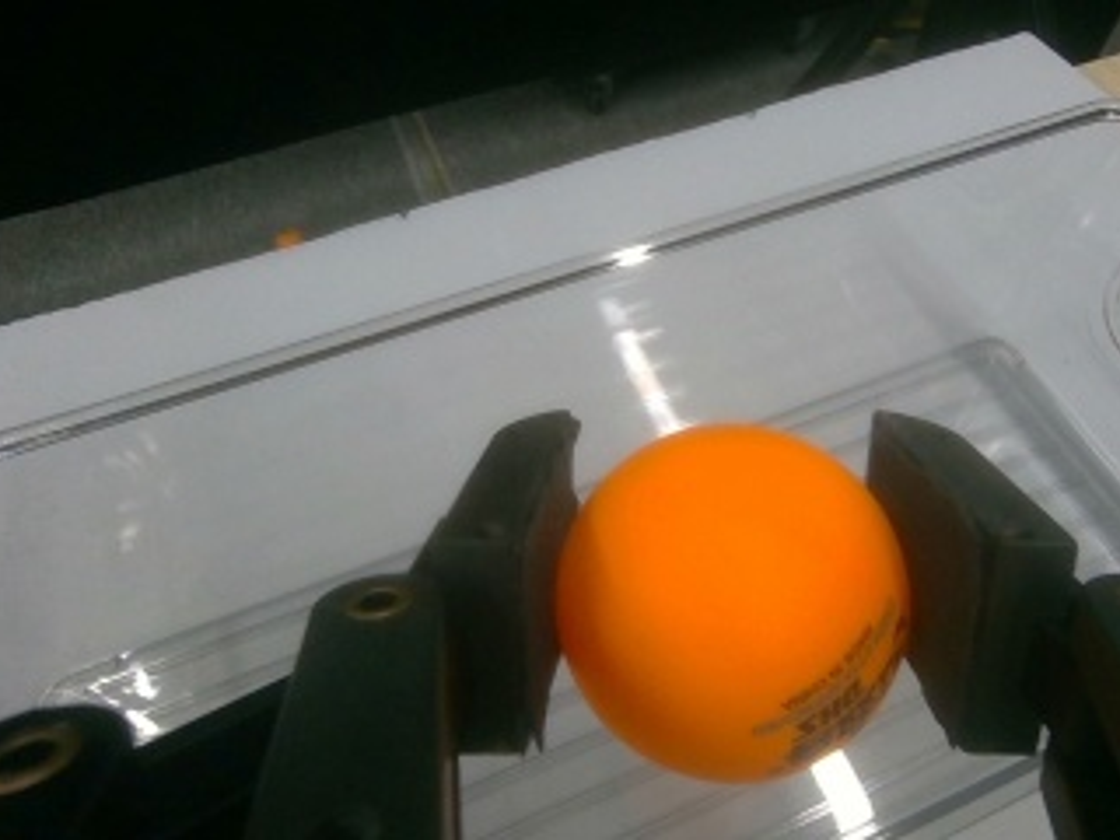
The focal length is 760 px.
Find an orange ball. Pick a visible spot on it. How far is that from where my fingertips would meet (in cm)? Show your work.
Where the fingertips would meet: pixel (713, 464), depth ≈ 11.2 cm
Orange ball: pixel (726, 596), depth ≈ 7.5 cm
Forward = object depth - fingertip depth = 7.5 - 11.2 = -3.7 cm
Right of the fingertips ≈ -0.2 cm
Down from the fingertips ≈ 1.1 cm
Distance = √(forward² + right² + down²) = √((-3.7)² + (-0.2)² + 1.1²) = 3.9 cm
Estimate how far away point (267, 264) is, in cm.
23.3
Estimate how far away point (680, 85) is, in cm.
135.6
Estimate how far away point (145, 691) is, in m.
0.163
